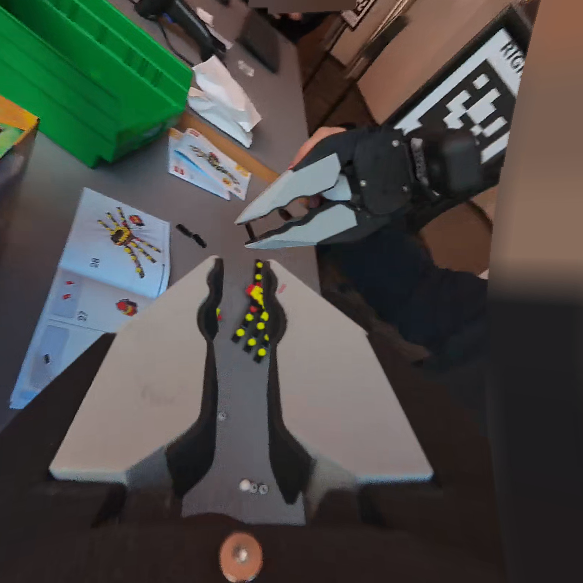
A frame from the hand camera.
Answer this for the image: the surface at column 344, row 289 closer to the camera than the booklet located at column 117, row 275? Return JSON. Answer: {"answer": false}
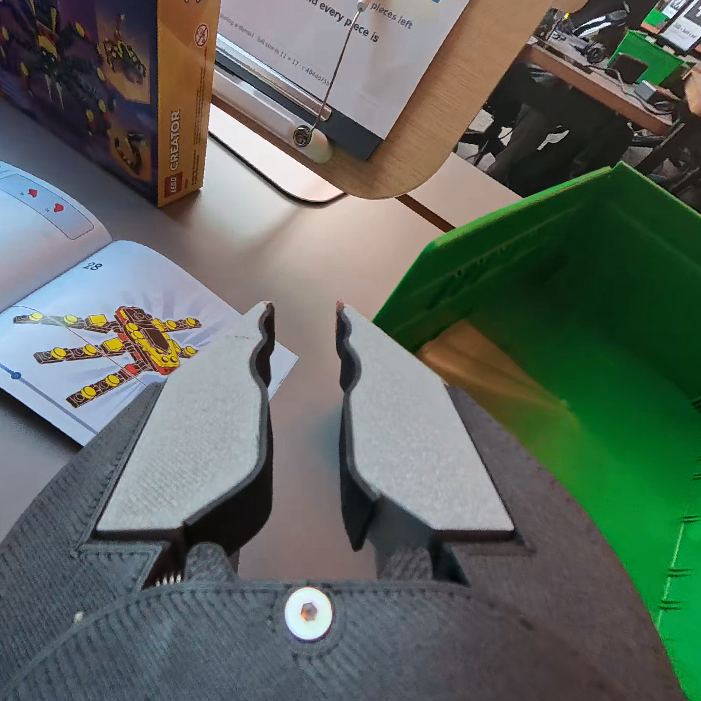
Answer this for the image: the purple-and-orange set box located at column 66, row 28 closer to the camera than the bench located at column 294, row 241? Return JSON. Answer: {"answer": true}
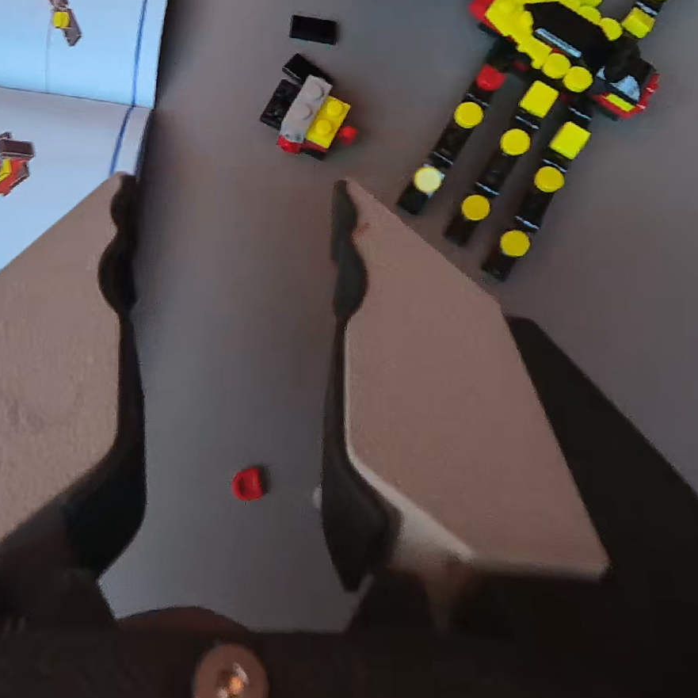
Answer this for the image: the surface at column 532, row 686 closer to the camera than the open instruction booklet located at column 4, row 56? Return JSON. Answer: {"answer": true}
